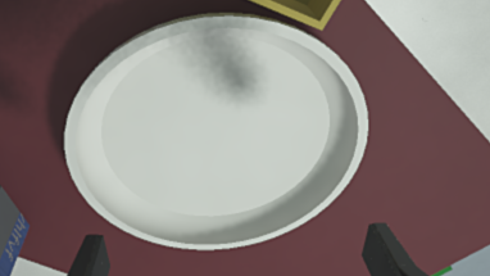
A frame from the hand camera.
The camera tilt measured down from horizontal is 50°.
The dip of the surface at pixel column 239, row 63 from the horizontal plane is 0°.
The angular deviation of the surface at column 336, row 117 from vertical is 55°.
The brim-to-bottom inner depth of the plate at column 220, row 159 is 15 mm.
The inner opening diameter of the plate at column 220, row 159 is 144 mm.
